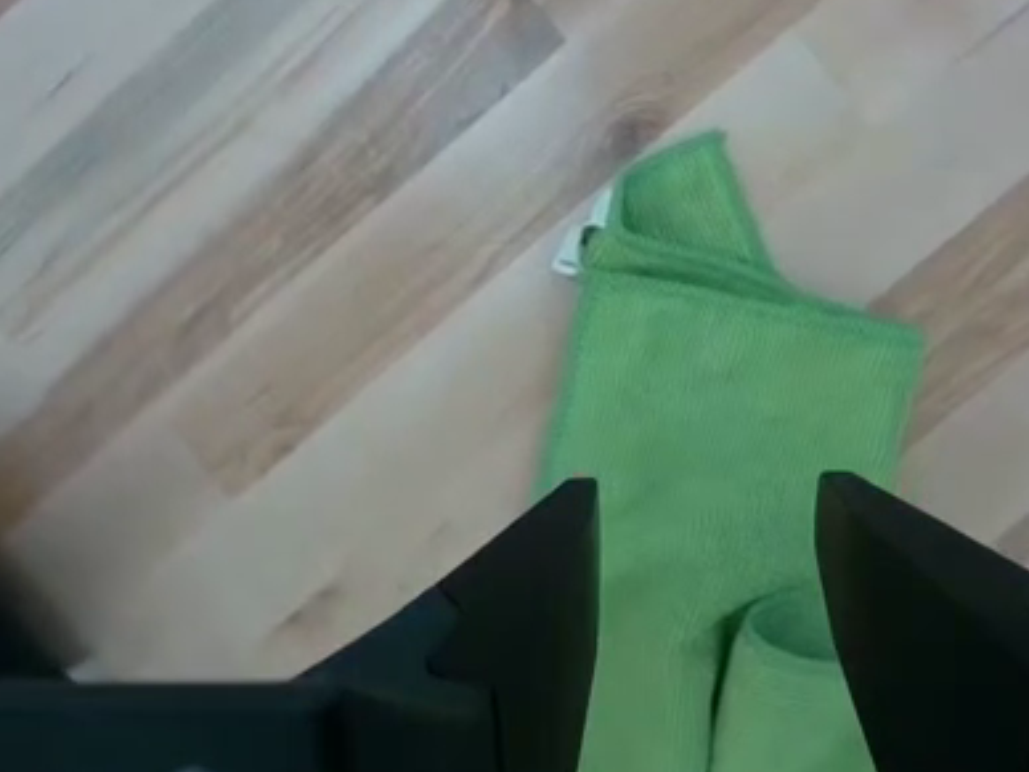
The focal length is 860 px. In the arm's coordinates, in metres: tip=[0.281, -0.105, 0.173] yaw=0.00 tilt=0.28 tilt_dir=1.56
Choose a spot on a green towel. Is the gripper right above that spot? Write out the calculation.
Green towel: at (727, 433)
Going straight down, the gripper lands at: (655, 391)
Gap right in the image ≈ 0.024 m
Gap up in the image ≈ -0.014 m
Image right, in the arm's axes = (cos(yaw), sin(yaw)) = (cos(0.00), sin(0.00)) = (1.000, 0.000)
Image up, in the arm's axes = (-sin(yaw), cos(yaw)) = (0.000, 1.000)
Move = gap right * image right + gap up * image up = 0.024 * (1.000, 0.000) + (-0.014) * (0.000, 1.000) = (0.024, -0.014) m
Goal = tip + move = (0.281, -0.105) + (0.024, -0.014) = (0.305, -0.119) m
Distance to move = sqrt(0.024^2 + (-0.014)^2) = 0.028 m
Lined up (within 0.02 m)? 0.028 >= 0.02, so no
